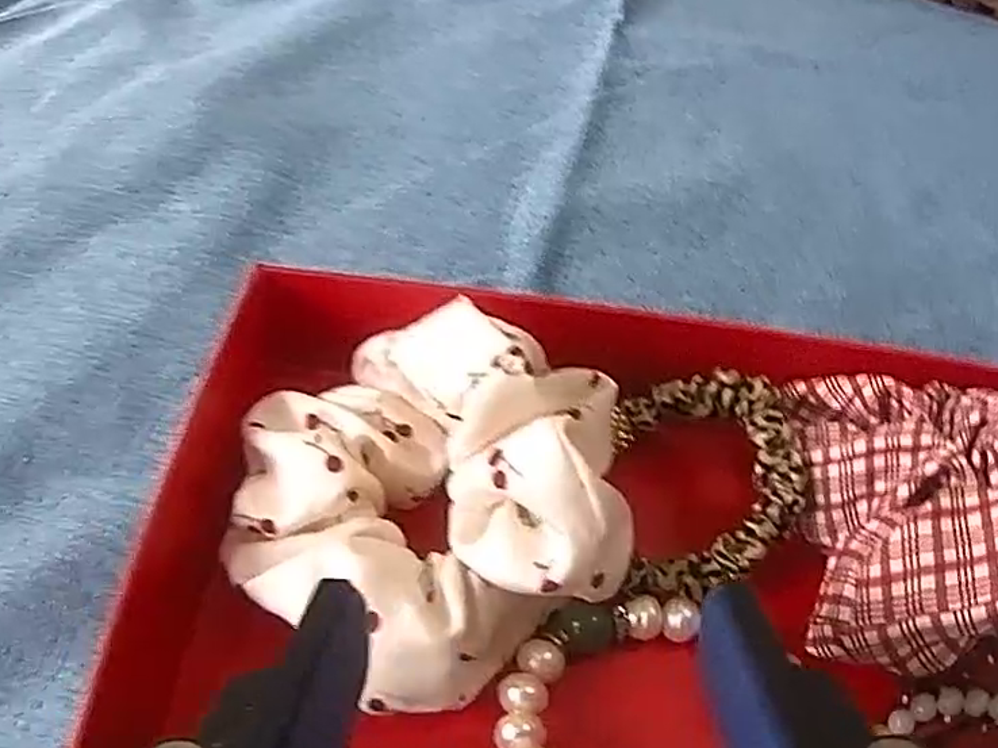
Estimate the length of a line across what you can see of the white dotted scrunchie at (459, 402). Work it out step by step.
Physical size ≈ 7.7 cm
Edge pixels: (278, 615), (600, 374)
Size in pixels = sqrt((600 - 278)^2 + (615 - 374)^2) = 402 px
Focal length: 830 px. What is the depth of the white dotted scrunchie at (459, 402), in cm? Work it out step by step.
Distance from the camera = focal length * physical size / size in pixels = 830 * 7.7 / 402 = 15.9 cm
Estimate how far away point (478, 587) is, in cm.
15.3
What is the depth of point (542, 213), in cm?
26.4
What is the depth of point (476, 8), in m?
0.358
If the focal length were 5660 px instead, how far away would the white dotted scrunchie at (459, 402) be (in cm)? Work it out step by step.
Distance from the camera = focal length * physical size / size in pixels = 5660 * 7.7 / 402 = 108.4 cm
